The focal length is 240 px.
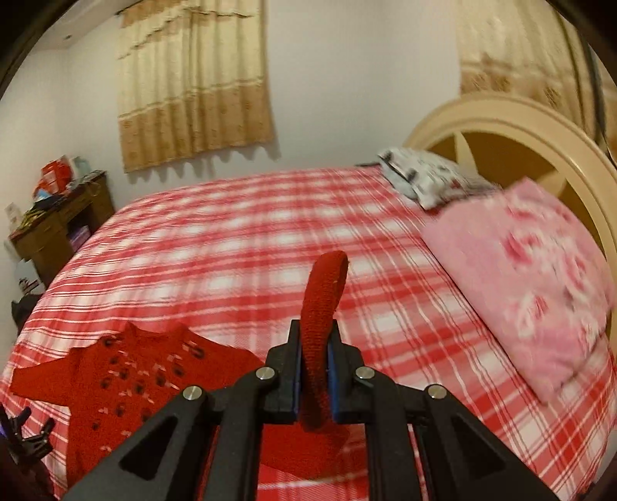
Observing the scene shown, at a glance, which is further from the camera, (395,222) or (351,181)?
(351,181)

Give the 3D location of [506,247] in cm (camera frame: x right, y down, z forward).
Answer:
(44.0, -3.9, 40.0)

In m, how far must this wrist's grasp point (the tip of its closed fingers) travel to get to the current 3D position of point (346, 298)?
0.354

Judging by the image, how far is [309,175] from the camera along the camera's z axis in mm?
1182

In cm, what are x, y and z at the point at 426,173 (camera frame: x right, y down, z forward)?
(44.6, -35.8, 79.2)

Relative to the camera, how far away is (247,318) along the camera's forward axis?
0.438 m

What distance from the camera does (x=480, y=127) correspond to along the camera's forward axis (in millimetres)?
709

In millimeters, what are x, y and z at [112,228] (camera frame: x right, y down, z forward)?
(-976, -179, 839)

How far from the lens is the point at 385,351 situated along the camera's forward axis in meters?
0.367

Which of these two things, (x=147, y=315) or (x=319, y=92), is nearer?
(x=147, y=315)

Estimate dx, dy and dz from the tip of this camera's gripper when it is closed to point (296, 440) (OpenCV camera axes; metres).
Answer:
(-0.022, 0.200, 0.125)

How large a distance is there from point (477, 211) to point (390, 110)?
1.580 meters

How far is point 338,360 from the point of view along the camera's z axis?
0.082m

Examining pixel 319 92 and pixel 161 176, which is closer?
pixel 319 92

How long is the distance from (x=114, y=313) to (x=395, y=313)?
25.89 inches

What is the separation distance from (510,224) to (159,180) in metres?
2.514

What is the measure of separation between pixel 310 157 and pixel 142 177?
1.661m

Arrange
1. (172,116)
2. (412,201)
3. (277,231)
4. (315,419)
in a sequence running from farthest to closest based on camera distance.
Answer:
(172,116) > (412,201) > (277,231) > (315,419)

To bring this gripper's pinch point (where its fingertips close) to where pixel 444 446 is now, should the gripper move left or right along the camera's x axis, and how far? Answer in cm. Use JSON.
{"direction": "right", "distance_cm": 3.3}

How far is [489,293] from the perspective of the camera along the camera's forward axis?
15.06 inches

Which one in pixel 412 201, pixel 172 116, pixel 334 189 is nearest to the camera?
pixel 412 201

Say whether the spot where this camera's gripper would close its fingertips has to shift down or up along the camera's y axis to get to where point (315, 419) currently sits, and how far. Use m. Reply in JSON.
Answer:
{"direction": "down", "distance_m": 0.036}

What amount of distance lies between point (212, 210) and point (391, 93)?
5.567 feet

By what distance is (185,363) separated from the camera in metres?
0.347

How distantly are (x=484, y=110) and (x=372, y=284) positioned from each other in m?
0.948

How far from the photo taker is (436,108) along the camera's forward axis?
0.980m

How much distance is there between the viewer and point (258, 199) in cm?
93.5
